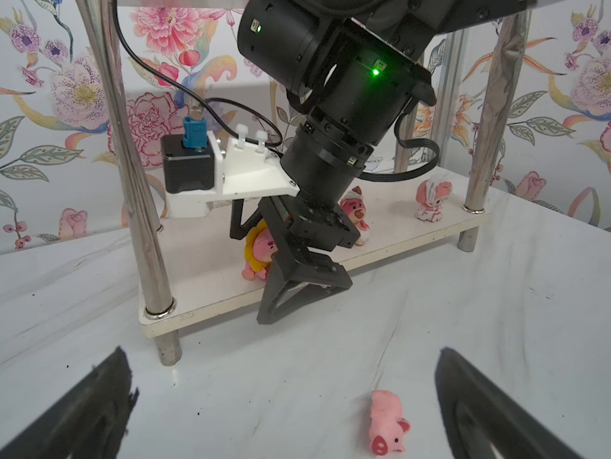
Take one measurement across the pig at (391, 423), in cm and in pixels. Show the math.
Actual span ≈ 3.0 cm
Edge pixels: (371, 422), (409, 425)
Span in pixels = √((409 − 371)² + (425 − 422)²) = 38 px
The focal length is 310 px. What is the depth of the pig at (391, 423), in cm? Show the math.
Distance from the camera = focal length × actual span ÷ span in pixels = 310 × 3.0 ÷ 38 = 24.5 cm
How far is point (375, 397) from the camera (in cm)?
27.2
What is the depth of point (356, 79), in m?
0.21
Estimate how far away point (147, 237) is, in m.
0.27
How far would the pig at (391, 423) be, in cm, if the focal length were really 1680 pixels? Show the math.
Distance from the camera = focal length × actual span ÷ span in pixels = 1680 × 3.0 ÷ 38 = 132.6 cm
